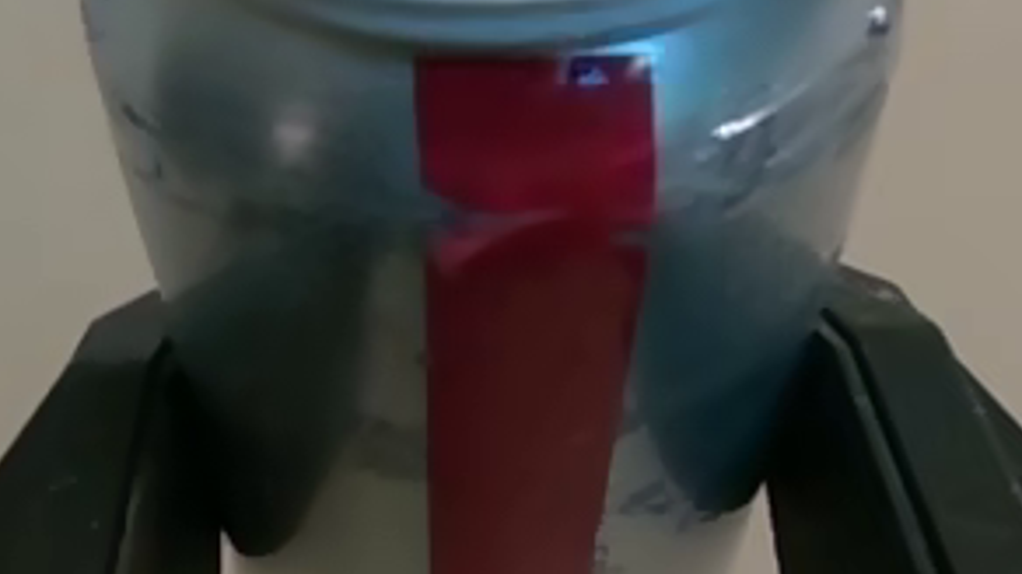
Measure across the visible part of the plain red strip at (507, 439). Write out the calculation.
Real span ~ 1.1 cm
Edges: (428, 441), (613, 437)
Span in pixels = sqrt((613 - 428)**2 + (441 - 437)**2) = 185 px
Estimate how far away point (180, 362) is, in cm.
9.7
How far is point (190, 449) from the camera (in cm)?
10.0
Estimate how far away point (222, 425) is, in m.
0.095
